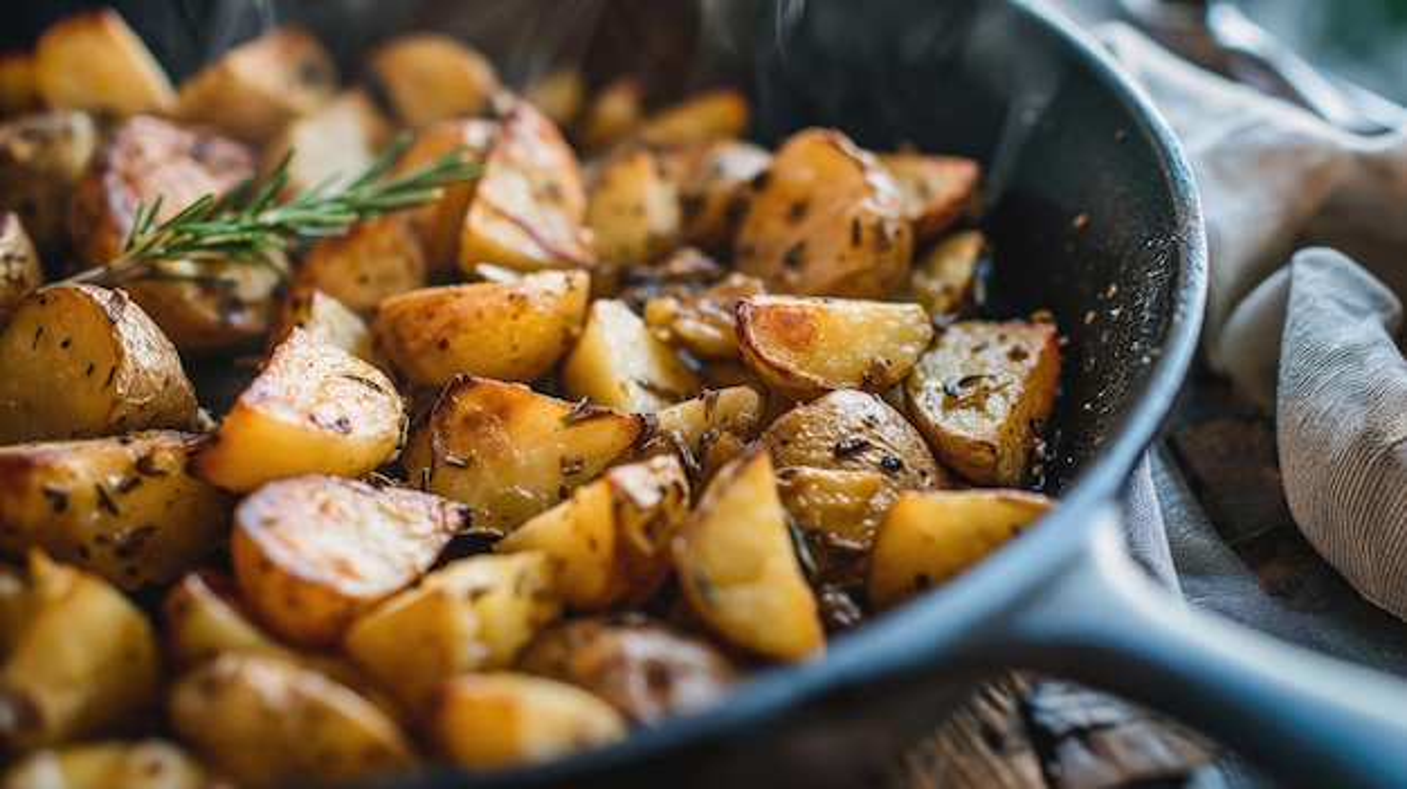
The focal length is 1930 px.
(1) Tell me how far into the scene the rosemary sprig sits, measured from the camera. I need it in metres. Leave out the unit.
Solution: 0.380
(2) What's the spatial distance between the golden brown potato seen at column 513, row 448 and the potato chunk with skin seen at column 333, row 551? I need it in metres. Leave out the unit.
Solution: 0.046
(3) If I'm looking through this camera, how far away is the potato chunk with skin seen at column 333, row 551? I need it in metres. Leave out the unit.
Solution: 0.303
(4) Where along the depth axis is the surface at column 727, row 610, counting from the camera? I need it in metres. Leave out the unit.
Solution: 0.291
(5) the golden brown potato seen at column 513, row 448 or the surface at column 832, row 14 nearer to camera
Solution: golden brown potato seen at column 513, row 448
(6) please estimate depth for the surface at column 309, row 84
I need it in metres. Leave out the unit.
Solution: 0.465
(7) the depth at the surface at column 821, row 205? I need it in metres. Leave out the unit.
Solution: 0.395
(8) If you stretched a string from the surface at column 727, row 610 straight to the surface at column 832, row 14, how long would it be? I need it in metres. Leave out the unit.
Solution: 0.206
